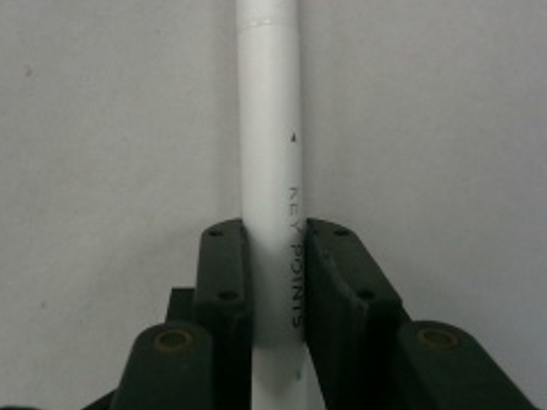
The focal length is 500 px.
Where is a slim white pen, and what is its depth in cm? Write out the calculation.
Position in the image: (268, 53)
Edge pixels: (245, 227), (302, 225)
Apparent span = sqrt((302 - 245)^2 + (227 - 225)^2) = 57 px
Real span ≈ 1.0 cm
Distance from the camera = focal length * real span / apparent span = 500 * 1.0 / 57 = 8.8 cm
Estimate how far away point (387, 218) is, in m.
0.11
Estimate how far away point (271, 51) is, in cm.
9.2
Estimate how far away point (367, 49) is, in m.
0.11
